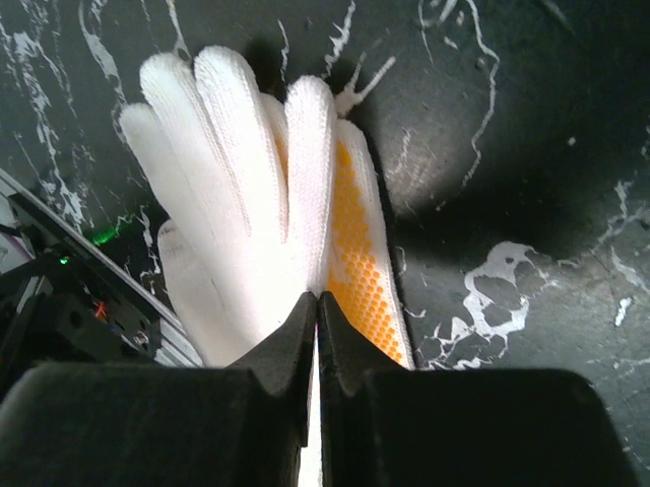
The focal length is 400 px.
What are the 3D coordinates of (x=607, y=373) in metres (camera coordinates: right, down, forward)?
(0.094, 0.042, 0.131)

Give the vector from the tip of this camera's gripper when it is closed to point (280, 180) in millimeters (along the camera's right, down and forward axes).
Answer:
(-15, -47, 10)

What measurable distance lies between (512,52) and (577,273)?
6.8 cm

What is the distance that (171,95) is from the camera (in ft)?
0.546

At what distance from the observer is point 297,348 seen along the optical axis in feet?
0.292

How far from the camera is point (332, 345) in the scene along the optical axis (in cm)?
9.2

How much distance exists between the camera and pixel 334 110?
0.448 ft

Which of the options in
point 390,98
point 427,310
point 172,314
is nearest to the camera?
point 390,98

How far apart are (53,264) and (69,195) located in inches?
2.60

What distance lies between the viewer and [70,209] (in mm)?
324

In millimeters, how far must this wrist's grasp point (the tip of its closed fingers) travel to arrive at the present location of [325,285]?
7

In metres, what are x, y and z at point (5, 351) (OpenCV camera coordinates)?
(-0.122, 0.039, 0.150)

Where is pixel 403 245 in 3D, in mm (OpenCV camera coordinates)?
(30, -1, 152)

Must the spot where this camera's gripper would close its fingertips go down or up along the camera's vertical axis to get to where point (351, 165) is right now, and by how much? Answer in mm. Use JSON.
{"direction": "up", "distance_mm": 49}

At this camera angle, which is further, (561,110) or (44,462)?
(561,110)

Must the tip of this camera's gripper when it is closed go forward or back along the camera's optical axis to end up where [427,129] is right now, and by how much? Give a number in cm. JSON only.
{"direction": "back", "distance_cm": 2.4}

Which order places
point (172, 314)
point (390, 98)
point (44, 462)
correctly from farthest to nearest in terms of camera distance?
point (172, 314) > point (390, 98) > point (44, 462)

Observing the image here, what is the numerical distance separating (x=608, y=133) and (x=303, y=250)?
103mm

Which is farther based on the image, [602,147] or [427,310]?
[427,310]

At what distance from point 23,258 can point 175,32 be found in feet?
1.341

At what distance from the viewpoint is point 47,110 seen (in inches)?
10.38

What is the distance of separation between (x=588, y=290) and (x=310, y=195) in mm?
97

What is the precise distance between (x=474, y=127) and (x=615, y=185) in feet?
0.131

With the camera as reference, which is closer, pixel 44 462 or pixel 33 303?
pixel 44 462

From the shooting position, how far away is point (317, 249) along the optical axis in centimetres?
15.3

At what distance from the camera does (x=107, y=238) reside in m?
0.311

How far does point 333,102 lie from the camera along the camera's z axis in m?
0.135
